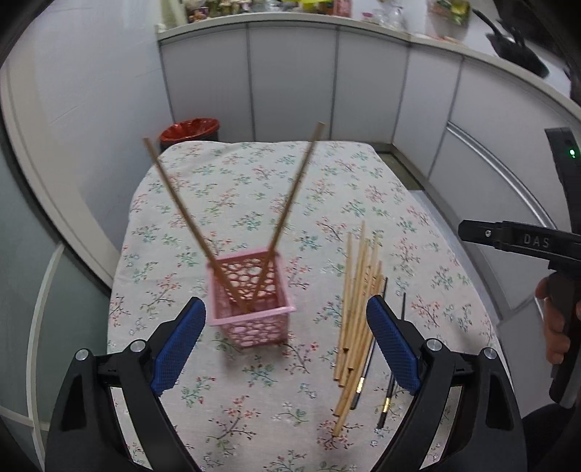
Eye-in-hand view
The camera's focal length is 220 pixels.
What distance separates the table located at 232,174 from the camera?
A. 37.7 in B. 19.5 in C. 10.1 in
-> B. 19.5 in
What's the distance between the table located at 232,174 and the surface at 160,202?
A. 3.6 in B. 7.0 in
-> B. 7.0 in
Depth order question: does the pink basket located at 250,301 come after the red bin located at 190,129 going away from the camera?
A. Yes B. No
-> B. No
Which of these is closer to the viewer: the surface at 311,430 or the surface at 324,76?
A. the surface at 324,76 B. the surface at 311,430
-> B. the surface at 311,430
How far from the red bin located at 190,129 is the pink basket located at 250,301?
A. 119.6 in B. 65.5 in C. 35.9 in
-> C. 35.9 in
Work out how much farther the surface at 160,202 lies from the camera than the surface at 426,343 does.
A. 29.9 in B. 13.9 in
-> B. 13.9 in
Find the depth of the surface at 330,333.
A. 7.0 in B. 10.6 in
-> B. 10.6 in
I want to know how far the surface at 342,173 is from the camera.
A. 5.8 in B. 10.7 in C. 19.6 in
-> C. 19.6 in
